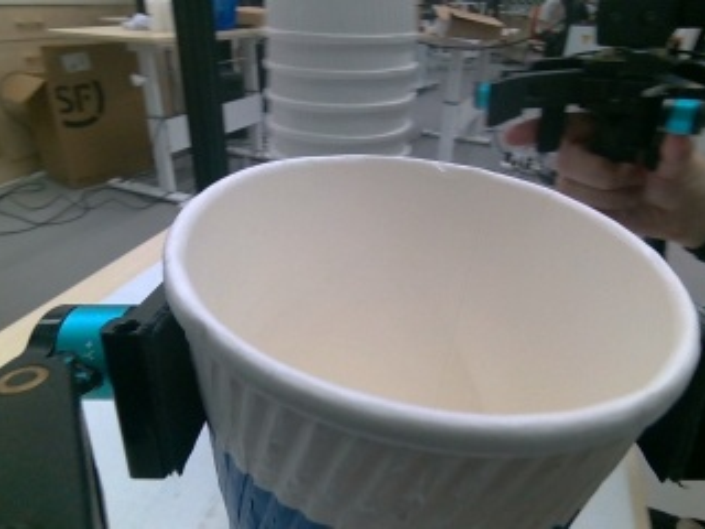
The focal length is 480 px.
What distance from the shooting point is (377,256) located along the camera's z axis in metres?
0.098

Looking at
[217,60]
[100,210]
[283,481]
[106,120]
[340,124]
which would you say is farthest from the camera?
[106,120]

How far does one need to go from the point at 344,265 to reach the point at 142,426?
47 millimetres

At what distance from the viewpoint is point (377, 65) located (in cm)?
22.3

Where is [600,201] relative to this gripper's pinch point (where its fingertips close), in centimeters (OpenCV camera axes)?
(15.2, -4.8, 19.7)

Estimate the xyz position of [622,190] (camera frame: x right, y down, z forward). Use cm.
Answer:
(17.4, -4.8, 30.5)

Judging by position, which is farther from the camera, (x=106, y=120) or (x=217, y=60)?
(x=106, y=120)

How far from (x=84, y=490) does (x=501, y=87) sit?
0.944ft

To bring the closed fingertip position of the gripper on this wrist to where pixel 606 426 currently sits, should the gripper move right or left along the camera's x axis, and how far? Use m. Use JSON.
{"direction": "right", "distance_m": 0.018}

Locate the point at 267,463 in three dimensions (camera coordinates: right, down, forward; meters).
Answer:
(-0.011, 0.026, 0.062)

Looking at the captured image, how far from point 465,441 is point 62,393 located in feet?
0.165

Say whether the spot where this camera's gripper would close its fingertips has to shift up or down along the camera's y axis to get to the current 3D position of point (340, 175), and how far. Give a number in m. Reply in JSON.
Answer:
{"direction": "up", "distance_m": 0.024}

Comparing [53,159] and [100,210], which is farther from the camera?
[53,159]

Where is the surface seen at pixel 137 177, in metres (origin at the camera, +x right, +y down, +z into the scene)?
(-1.121, -0.455, 2.504)

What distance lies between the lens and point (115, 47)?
226.4cm

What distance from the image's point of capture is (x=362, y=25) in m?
0.213

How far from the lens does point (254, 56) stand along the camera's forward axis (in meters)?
2.630

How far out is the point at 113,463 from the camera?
338 millimetres

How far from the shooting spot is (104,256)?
1804mm

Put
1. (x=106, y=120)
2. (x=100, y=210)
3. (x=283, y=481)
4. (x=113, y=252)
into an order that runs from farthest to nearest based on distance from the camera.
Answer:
(x=106, y=120), (x=100, y=210), (x=113, y=252), (x=283, y=481)

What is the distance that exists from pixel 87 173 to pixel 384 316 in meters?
2.687

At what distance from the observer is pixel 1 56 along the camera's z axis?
2.256m

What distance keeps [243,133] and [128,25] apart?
0.889 metres

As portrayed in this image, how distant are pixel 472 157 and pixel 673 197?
2.775 meters

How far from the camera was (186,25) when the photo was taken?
124.5 centimetres

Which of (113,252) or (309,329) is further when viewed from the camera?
(113,252)

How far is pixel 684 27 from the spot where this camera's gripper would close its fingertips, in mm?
265
